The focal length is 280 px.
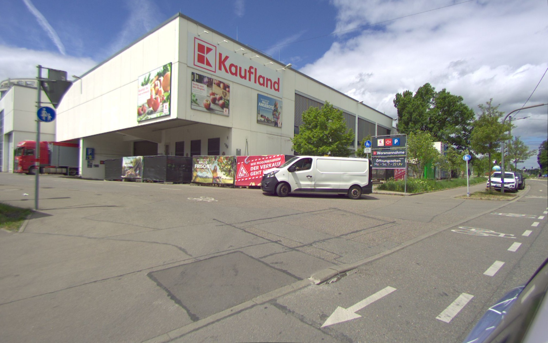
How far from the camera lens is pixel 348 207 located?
33.7 ft

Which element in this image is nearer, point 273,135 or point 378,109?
point 273,135

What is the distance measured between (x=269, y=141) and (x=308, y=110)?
184 inches

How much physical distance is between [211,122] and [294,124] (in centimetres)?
1080

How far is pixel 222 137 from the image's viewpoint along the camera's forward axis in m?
23.9

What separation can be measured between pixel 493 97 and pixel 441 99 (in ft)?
120

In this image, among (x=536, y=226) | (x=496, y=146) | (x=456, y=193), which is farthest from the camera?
(x=496, y=146)

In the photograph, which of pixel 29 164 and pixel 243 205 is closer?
pixel 243 205

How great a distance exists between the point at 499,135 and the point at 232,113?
59.4 ft

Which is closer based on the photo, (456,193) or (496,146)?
(456,193)

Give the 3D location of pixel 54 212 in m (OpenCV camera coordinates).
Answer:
(-5.56, 1.10, 7.29)

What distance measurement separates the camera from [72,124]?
114ft

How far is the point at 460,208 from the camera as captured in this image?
1133 centimetres

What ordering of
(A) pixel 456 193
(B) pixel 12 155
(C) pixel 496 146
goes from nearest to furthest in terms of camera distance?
(A) pixel 456 193 → (C) pixel 496 146 → (B) pixel 12 155

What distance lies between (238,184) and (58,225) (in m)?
12.1

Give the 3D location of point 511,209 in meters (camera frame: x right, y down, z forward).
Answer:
(9.92, 1.63, 11.67)

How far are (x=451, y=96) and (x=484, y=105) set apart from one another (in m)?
35.9

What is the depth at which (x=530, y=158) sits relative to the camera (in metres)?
35.4

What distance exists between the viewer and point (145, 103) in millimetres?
22104

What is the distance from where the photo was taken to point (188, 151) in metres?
27.2

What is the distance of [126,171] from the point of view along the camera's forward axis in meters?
23.9

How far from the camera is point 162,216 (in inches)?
290

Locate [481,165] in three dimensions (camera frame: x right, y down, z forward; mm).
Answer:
(37077, -558, 49712)
